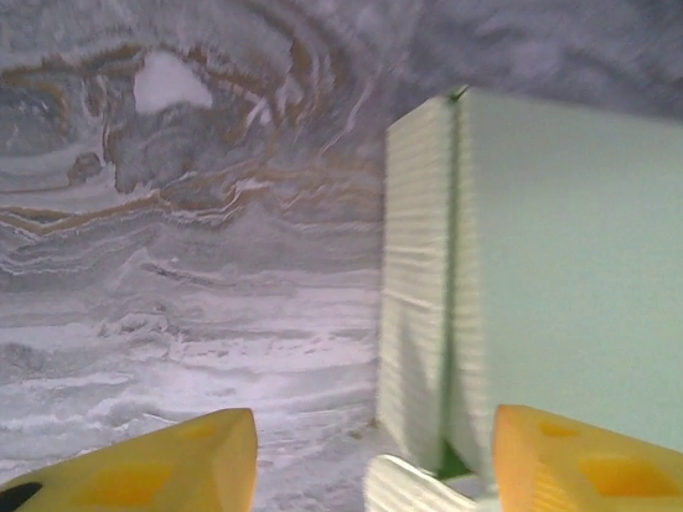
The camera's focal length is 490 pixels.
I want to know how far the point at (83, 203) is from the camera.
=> 14.1 cm.
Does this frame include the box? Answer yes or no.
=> Yes.
